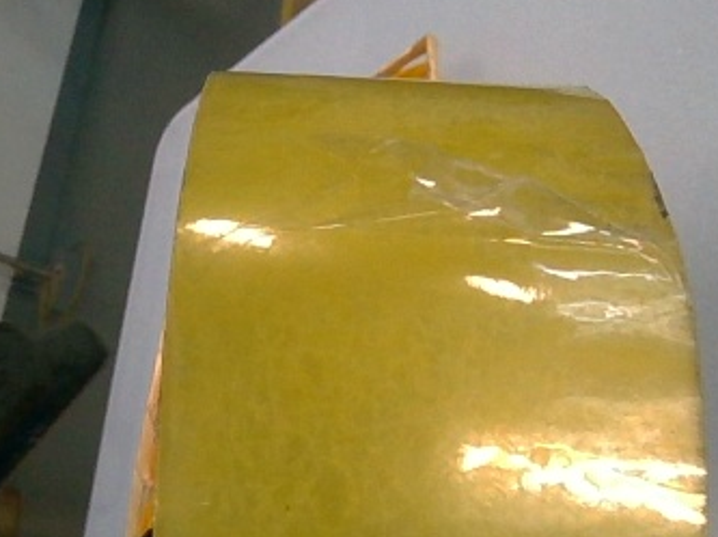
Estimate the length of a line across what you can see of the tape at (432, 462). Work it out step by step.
Actual size ≈ 4.6 cm
Opposite edges: (152, 460), (703, 460)
Size in the image = 703 − 152 = 551 px
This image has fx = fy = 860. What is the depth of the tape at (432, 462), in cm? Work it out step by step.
Distance = focal length × actual size ÷ size in the image = 860 × 4.6 ÷ 551 = 7.2 cm
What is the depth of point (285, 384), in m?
0.072
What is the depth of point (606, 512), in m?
0.071
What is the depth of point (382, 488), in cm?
7.0
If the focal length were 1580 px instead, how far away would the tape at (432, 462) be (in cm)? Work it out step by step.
Distance = focal length × actual size ÷ size in the image = 1580 × 4.6 ÷ 551 = 13.2 cm
